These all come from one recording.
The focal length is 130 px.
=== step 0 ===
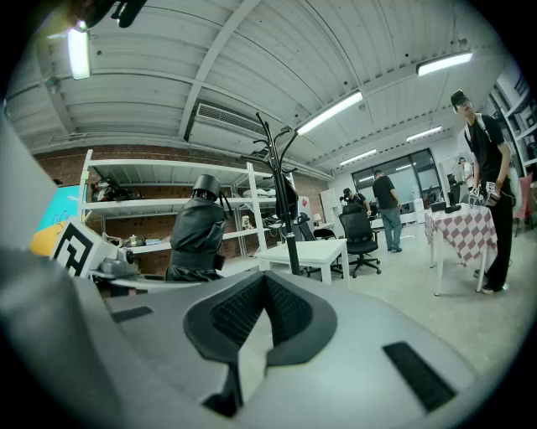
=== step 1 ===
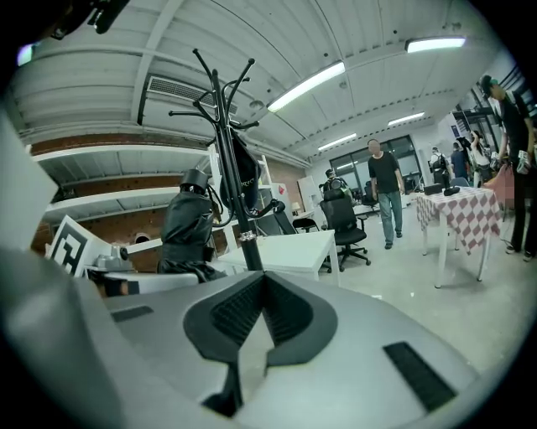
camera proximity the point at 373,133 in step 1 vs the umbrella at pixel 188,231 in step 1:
The umbrella at pixel 188,231 in step 1.
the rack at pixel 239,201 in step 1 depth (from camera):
37 cm.
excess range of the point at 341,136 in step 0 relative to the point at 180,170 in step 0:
141 cm.
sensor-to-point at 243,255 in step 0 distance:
206 cm.
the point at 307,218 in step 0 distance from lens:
222 cm.
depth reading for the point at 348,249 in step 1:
163 cm.
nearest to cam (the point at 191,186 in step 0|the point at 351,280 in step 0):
The point at 351,280 in step 0.
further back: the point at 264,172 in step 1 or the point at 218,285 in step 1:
The point at 264,172 in step 1.
